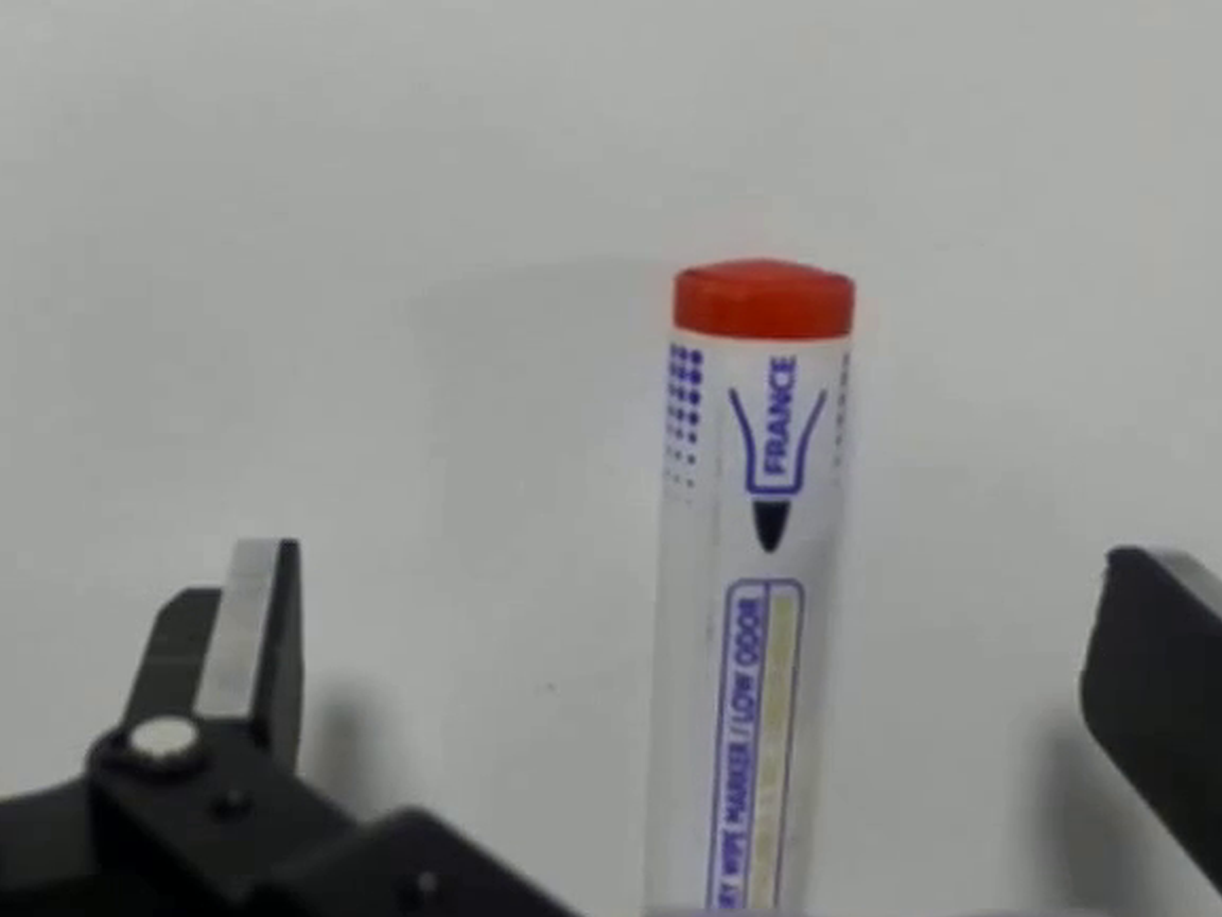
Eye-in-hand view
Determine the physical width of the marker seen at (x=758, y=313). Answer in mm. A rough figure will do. I'd estimate 19 millimeters.
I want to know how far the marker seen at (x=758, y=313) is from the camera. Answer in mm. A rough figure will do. The depth is 164 millimeters.
